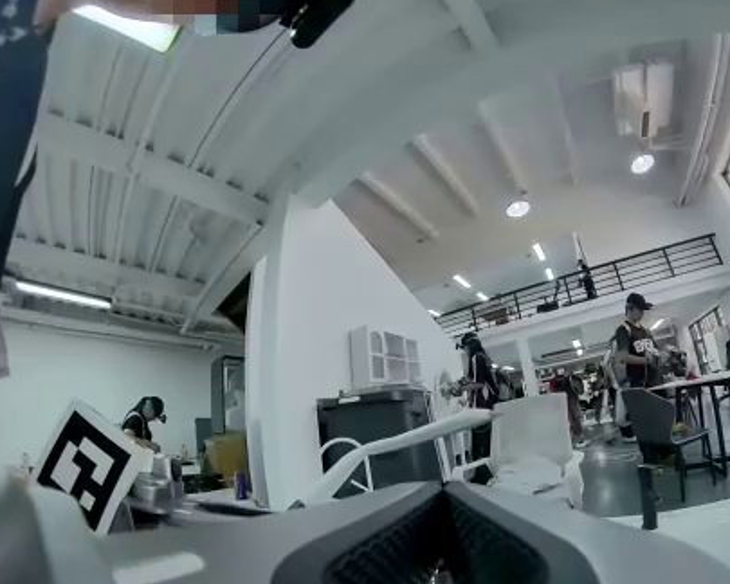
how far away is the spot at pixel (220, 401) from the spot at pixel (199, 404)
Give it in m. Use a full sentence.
The distance of the spot at pixel (199, 404) from the spot at pixel (220, 401) is about 1.64 metres.
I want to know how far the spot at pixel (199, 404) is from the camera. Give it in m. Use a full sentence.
Seen from the camera, the spot at pixel (199, 404) lies at a depth of 3.84 metres.
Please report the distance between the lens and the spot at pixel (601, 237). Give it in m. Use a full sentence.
The camera is separated from the spot at pixel (601, 237) by 4.67 metres.
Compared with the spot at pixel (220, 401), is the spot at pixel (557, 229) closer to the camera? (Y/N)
N.
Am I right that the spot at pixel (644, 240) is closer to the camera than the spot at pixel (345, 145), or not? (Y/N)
N.
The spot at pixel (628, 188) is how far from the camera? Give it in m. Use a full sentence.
The scene depth at the spot at pixel (628, 188) is 4.29 metres.
